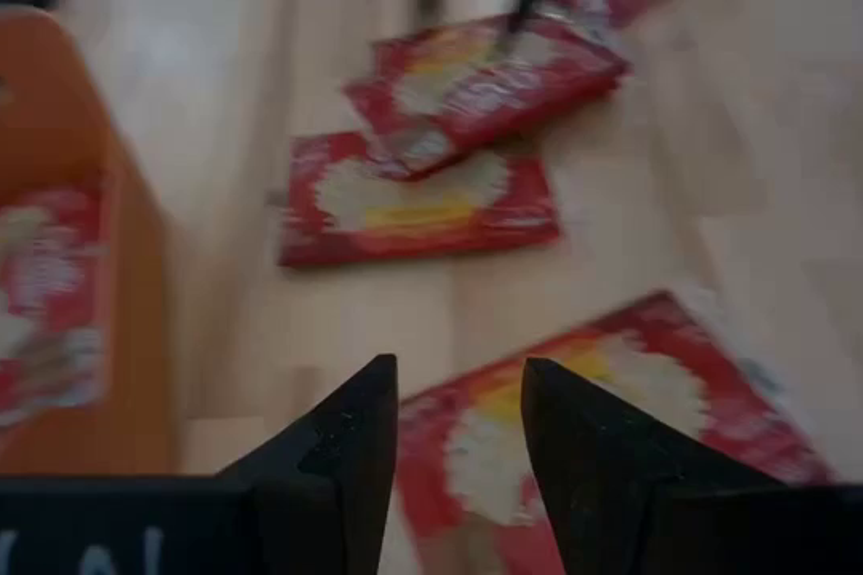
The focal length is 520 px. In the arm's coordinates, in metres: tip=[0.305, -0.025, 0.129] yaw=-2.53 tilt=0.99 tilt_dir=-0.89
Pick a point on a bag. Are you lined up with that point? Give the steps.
Bag: at (676, 393)
Spot straight below the gripper: (482, 516)
Gap right in the picture: about 0.084 m
Gap up in the picture: about 0.045 m
Picture right, in the arm's axes = (cos(yaw), sin(yaw)) = (cos(-2.53), sin(-2.53)) = (-0.819, -0.574)
Picture up, in the arm's axes = (-sin(yaw), cos(yaw)) = (0.574, -0.819)
Move = gap right * picture right + gap up * picture up = 0.084 * (-0.819, -0.574) + 0.045 * (0.574, -0.819) = (-0.043, -0.085) m
Goal = tip + move = (0.305, -0.025) + (-0.043, -0.085) = (0.262, -0.110) m
Length of the move = sqrt((-0.043)^2 + (-0.085)^2) = 0.095 m
Lined up (within 0.02 m)? 0.095 >= 0.02, so no
